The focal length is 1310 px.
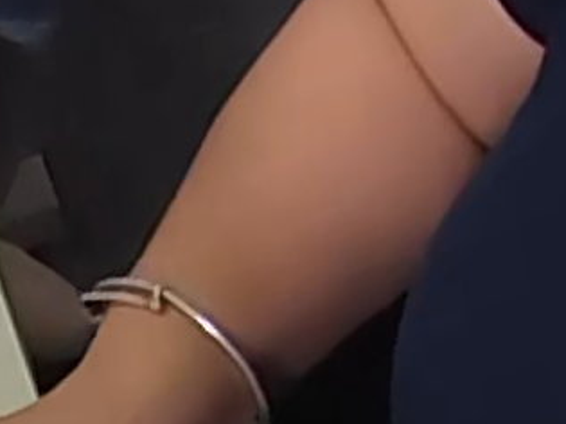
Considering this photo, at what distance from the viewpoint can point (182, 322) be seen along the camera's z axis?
0.358m

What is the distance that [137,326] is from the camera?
35.8cm

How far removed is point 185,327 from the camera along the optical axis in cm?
35.6

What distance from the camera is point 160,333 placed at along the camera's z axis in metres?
0.354

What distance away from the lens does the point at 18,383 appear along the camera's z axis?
0.533 meters

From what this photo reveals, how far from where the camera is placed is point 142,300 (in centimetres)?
36.3

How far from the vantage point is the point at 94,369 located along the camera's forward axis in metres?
0.350
